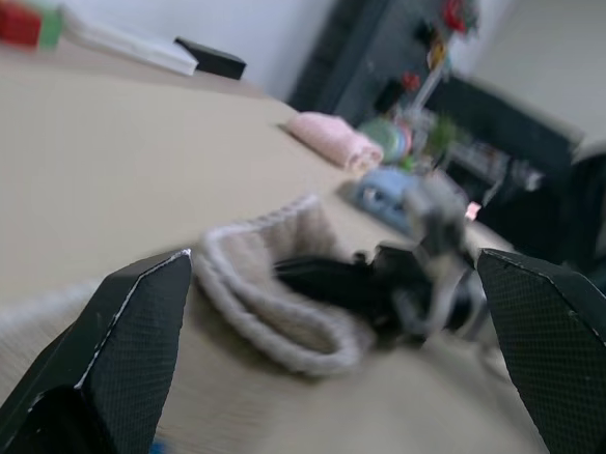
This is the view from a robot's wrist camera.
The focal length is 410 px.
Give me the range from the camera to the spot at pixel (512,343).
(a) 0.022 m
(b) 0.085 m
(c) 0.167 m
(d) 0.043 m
(b) 0.085 m
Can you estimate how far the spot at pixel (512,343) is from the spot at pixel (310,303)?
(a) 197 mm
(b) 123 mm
(a) 197 mm
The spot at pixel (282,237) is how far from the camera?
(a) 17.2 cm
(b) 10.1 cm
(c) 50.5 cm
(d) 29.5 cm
(d) 29.5 cm
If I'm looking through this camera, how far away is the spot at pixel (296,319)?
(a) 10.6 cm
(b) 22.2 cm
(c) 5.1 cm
(b) 22.2 cm
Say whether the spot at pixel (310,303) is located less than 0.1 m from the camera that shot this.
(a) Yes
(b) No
(b) No
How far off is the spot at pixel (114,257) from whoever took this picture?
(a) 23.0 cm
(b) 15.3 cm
(a) 23.0 cm
